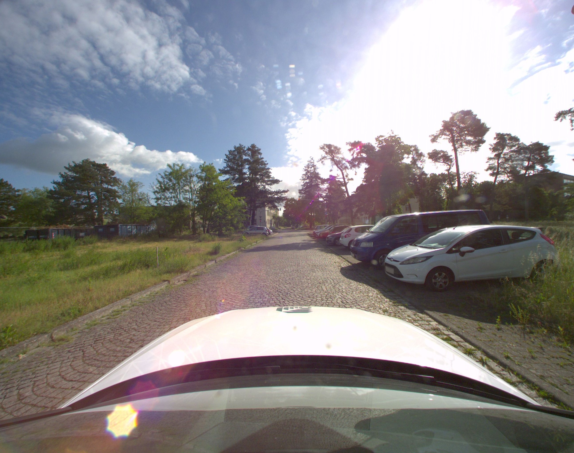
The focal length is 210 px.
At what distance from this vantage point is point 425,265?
5076mm

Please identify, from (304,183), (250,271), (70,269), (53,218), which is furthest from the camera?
(304,183)

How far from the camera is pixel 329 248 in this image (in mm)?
14534

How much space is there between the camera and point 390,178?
32.6 m

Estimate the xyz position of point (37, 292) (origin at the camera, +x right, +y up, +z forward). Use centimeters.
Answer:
(-572, -150, 486)

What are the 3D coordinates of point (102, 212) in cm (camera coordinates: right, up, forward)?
(-4507, 315, 5142)

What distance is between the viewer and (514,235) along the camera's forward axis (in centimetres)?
546

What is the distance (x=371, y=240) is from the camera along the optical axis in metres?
7.49

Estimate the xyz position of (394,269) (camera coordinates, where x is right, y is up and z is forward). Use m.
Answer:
(2.62, -1.10, 5.44)

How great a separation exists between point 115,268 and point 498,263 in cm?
1056

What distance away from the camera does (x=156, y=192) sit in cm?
2735

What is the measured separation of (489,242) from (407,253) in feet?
9.26

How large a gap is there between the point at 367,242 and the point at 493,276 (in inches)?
132

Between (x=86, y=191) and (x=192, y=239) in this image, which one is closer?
(x=192, y=239)

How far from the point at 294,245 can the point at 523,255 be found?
12.1 metres

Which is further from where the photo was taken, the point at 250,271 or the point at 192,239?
the point at 192,239

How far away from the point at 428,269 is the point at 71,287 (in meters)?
8.54

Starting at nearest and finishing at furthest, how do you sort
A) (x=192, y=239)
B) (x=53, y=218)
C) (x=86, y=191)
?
(x=192, y=239) → (x=53, y=218) → (x=86, y=191)

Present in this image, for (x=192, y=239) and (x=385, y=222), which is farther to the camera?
(x=192, y=239)

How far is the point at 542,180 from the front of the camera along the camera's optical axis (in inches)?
1677

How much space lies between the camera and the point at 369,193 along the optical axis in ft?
102

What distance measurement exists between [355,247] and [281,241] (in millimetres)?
12252

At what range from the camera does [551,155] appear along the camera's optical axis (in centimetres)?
4284
